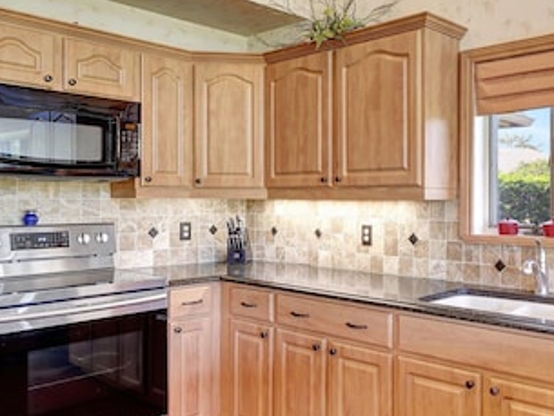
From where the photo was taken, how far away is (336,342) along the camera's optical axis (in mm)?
2666

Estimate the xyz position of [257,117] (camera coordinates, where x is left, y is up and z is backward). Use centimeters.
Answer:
(10, 54, -354)

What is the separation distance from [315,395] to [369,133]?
1.30 m

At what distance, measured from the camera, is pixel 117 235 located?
3626mm

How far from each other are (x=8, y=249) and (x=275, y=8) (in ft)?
6.50

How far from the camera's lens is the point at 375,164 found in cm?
287

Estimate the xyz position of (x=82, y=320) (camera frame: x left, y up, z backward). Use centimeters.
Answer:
(86, -52, -289)

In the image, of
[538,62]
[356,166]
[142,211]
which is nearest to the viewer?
[538,62]

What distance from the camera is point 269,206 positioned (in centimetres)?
395

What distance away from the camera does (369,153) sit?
290 centimetres

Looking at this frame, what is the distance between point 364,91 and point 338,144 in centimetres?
32

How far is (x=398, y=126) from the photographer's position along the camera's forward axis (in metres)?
2.75

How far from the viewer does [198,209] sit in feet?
13.0

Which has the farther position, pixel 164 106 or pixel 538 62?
pixel 164 106

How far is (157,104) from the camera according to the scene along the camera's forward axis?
11.2 ft

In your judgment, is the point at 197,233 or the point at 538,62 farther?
the point at 197,233

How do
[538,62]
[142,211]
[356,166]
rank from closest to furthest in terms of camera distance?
[538,62] < [356,166] < [142,211]

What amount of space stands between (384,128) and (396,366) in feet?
3.73

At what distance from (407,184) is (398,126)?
285 mm

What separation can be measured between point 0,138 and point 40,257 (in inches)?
28.6

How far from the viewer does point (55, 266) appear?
11.2 feet

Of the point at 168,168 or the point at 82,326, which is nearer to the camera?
the point at 82,326

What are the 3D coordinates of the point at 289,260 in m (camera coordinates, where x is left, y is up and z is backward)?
(-0.10, -0.34, -3.81)
